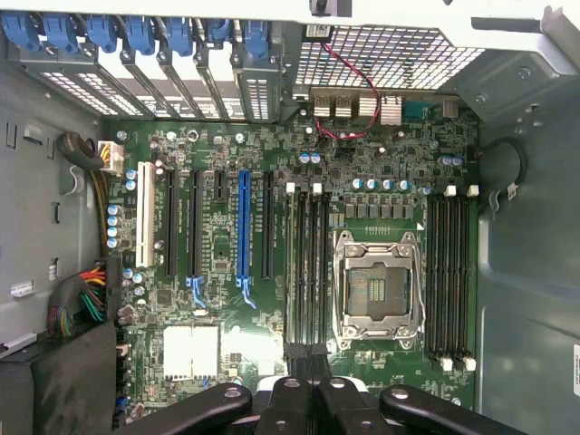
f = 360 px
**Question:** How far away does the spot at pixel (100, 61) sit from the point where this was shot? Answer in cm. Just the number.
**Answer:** 20.0

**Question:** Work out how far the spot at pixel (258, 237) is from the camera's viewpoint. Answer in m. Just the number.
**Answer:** 0.311

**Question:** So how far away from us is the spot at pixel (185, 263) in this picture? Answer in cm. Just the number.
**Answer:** 30.8

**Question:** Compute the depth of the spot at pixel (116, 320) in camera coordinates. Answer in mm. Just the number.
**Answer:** 296

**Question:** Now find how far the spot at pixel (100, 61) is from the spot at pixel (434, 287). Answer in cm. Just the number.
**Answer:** 30.3

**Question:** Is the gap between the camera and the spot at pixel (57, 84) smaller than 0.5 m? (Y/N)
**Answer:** Y

